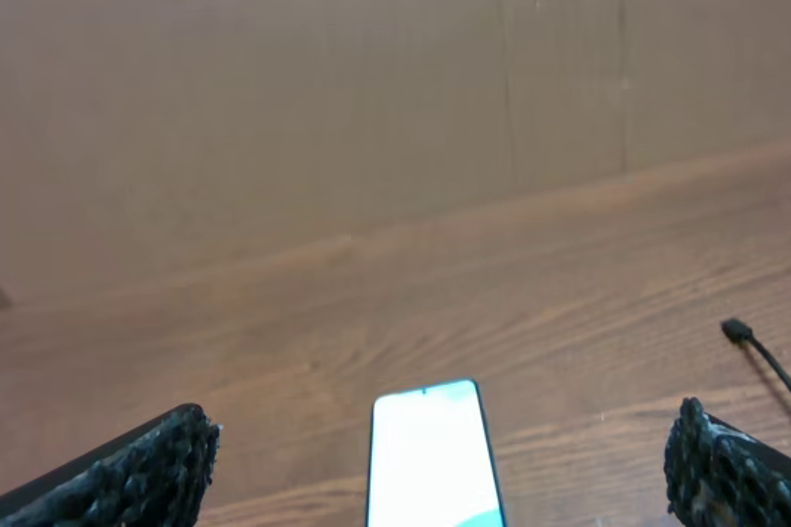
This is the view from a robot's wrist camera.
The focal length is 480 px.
1. Relative to the gripper's current aim, how far over and up or down is the phone? In m, please.
0.007 m left and 0.161 m down
2. What's the approach-axis offset to the phone from the fingertips? In m, please.
roughly 0.121 m
